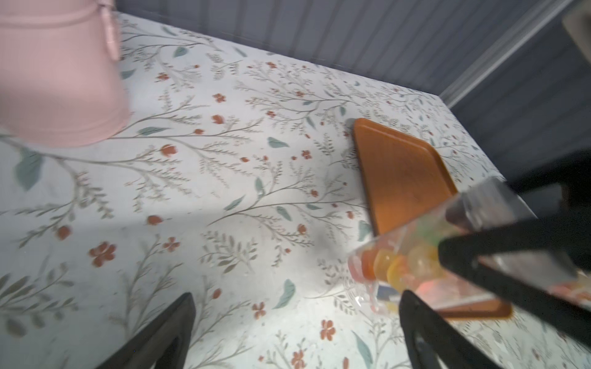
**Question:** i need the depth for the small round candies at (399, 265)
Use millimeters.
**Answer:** The small round candies at (399, 265) is at a depth of 146 millimetres.

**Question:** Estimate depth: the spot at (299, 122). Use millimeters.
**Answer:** The camera sees the spot at (299, 122) at a depth of 333 millimetres.

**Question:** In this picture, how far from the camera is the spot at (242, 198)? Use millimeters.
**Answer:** Seen from the camera, the spot at (242, 198) lies at a depth of 229 millimetres.

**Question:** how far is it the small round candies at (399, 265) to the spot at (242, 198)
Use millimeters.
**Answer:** The 3D distance between the small round candies at (399, 265) and the spot at (242, 198) comes to 160 millimetres.

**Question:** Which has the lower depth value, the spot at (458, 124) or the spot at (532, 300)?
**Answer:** In the depth comparison of the spot at (458, 124) and the spot at (532, 300), the closer one is the spot at (532, 300).

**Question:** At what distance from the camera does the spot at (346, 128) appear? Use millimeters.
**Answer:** Relative to the camera, the spot at (346, 128) sits at a depth of 378 millimetres.

